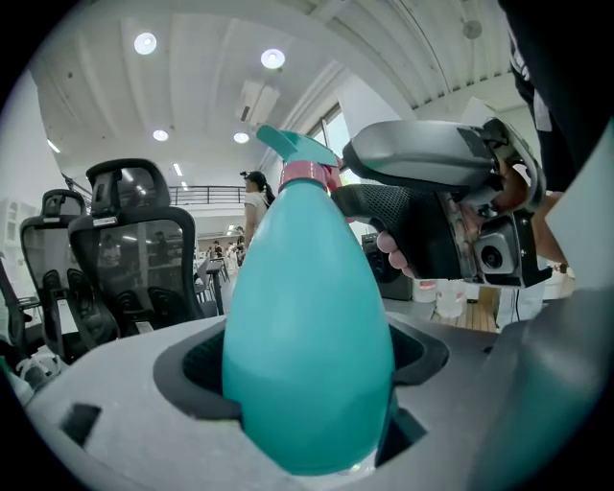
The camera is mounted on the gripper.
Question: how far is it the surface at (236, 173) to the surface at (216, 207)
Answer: Around 1.5 m.

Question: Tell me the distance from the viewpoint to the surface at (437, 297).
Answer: Around 1.2 m.

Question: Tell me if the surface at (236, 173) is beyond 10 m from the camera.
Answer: No.

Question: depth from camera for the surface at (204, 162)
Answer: Around 4.0 m.

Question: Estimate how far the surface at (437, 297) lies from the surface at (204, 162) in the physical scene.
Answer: Around 6.6 m.

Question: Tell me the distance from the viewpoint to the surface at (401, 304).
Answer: Around 1.5 m.

